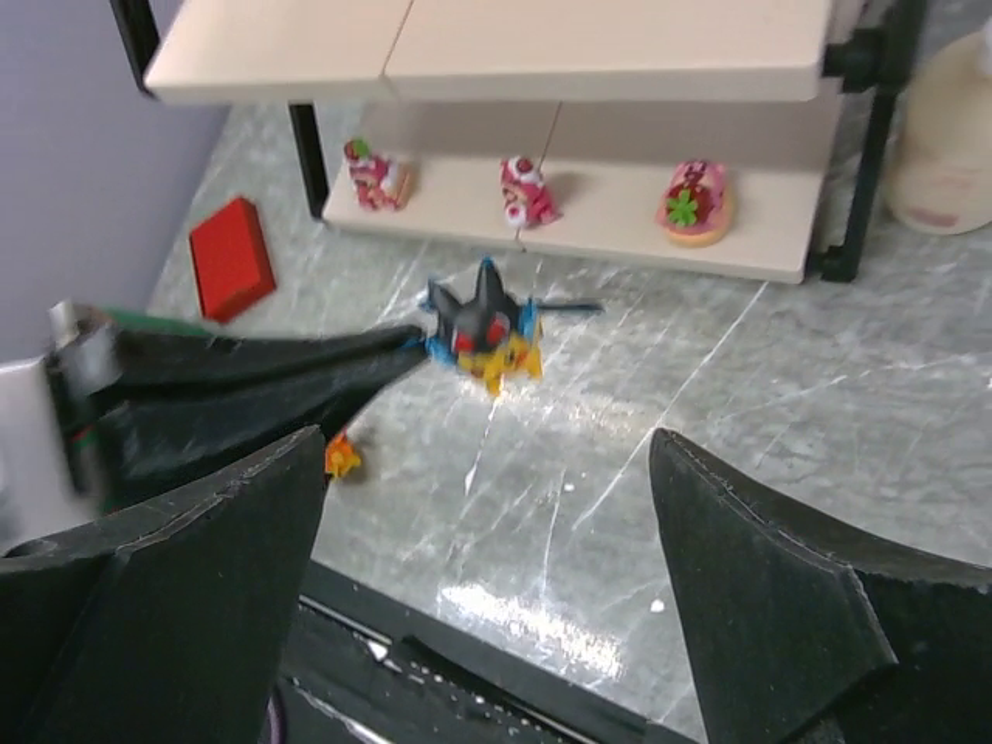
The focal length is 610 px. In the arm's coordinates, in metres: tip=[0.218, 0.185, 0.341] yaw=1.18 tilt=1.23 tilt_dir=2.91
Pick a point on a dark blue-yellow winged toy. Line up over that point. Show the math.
Dark blue-yellow winged toy: pixel (487, 337)
Spot straight below the gripper: (693, 527)
Offset right in the image: about -0.034 m
Offset up in the image: about 0.057 m
Image right, in the arm's axes = (cos(yaw), sin(yaw)) = (cos(1.18), sin(1.18)) = (0.381, 0.925)
Image up, in the arm's axes = (-sin(yaw), cos(yaw)) = (-0.925, 0.381)
Move = offset right * image right + offset up * image up = -0.034 * (0.381, 0.925) + 0.057 * (-0.925, 0.381) = (-0.066, -0.010) m
New position = tip + move = (0.218, 0.185) + (-0.066, -0.010) = (0.152, 0.175) m
Length of the move = sqrt((-0.066)^2 + (-0.010)^2) = 0.067 m
Lined up already (within 0.02 m)? 0.067 >= 0.02, so no
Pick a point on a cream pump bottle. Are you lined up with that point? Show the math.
Cream pump bottle: pixel (938, 177)
Spot straight below the gripper: (693, 527)
Offset right in the image: about 0.172 m
Offset up in the image: about 0.196 m
Image right, in the arm's axes = (cos(yaw), sin(yaw)) = (cos(1.18), sin(1.18)) = (0.381, 0.925)
Image up, in the arm's axes = (-sin(yaw), cos(yaw)) = (-0.925, 0.381)
Move = offset right * image right + offset up * image up = 0.172 * (0.381, 0.925) + 0.196 * (-0.925, 0.381) = (-0.116, 0.234) m
New position = tip + move = (0.218, 0.185) + (-0.116, 0.234) = (0.102, 0.419) m
Length of the move = sqrt((-0.116)^2 + 0.234^2) = 0.261 m
Lined up (within 0.02 m)? 0.261 >= 0.02, so no
